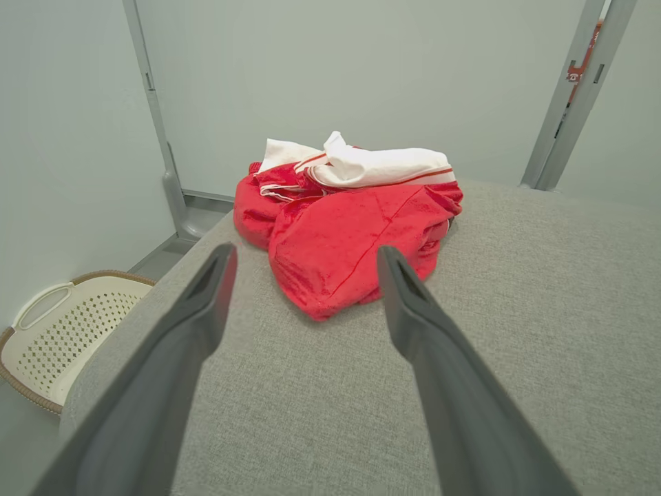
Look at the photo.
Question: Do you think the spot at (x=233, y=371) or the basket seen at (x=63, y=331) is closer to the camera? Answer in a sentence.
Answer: The spot at (x=233, y=371) and the basket seen at (x=63, y=331) differ in depth, and the closer of them is the spot at (x=233, y=371).

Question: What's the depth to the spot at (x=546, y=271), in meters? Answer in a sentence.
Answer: The spot at (x=546, y=271) has a depth from the camera of 0.337 m.

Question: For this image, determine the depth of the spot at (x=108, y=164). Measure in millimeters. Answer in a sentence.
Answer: The distance from the camera to the spot at (x=108, y=164) is 593 mm.

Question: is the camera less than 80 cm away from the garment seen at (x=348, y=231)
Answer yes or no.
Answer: yes

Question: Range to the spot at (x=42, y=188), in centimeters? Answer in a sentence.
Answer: The spot at (x=42, y=188) sits 48.7 cm from the camera.

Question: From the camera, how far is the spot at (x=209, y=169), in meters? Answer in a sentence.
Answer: The distance between the lens and the spot at (x=209, y=169) is 0.970 m.

